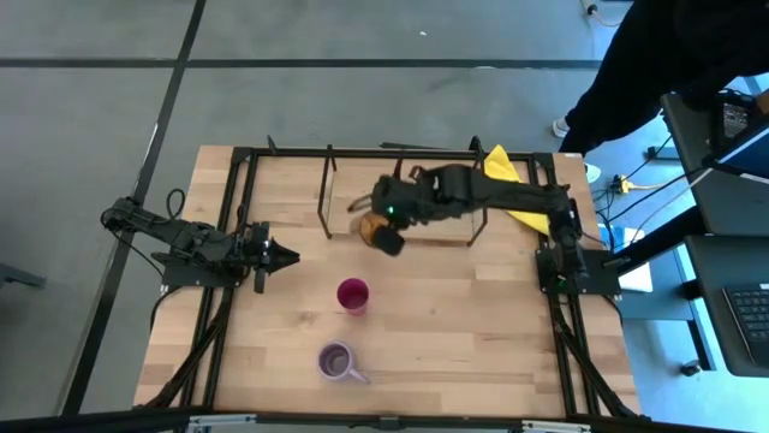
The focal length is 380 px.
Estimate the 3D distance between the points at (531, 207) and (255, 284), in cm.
57.7
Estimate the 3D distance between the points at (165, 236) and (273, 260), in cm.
23.9
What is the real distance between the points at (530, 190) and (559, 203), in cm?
5.4
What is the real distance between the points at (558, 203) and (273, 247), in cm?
61.9
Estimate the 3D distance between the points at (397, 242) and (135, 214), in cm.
61.1
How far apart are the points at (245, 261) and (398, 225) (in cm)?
37.2
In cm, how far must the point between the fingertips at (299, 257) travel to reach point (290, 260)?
2.9
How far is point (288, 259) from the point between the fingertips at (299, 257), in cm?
3.0
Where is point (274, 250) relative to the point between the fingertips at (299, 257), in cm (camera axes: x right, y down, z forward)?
-5.7, -1.9, -1.4
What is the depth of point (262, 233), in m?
0.847
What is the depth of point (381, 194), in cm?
62.8
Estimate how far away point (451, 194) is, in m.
0.587
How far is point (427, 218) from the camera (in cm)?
65.9
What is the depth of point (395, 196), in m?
0.610
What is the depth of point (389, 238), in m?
0.727
